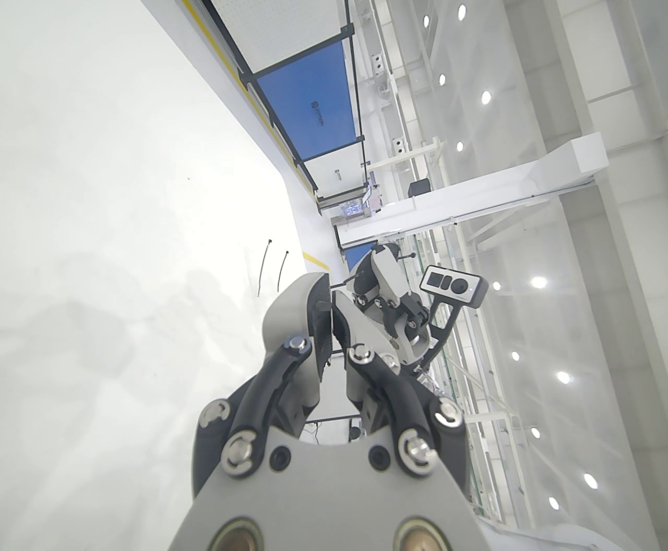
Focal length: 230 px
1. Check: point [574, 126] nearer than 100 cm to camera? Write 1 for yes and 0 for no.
0
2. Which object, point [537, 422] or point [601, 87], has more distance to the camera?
point [537, 422]
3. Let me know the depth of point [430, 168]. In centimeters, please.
375 cm
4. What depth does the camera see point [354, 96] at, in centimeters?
187 cm
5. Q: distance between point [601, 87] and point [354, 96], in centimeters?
268 cm
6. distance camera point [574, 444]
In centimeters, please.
303 cm
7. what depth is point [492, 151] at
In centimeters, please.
324 cm
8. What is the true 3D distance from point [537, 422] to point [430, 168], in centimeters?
422 cm
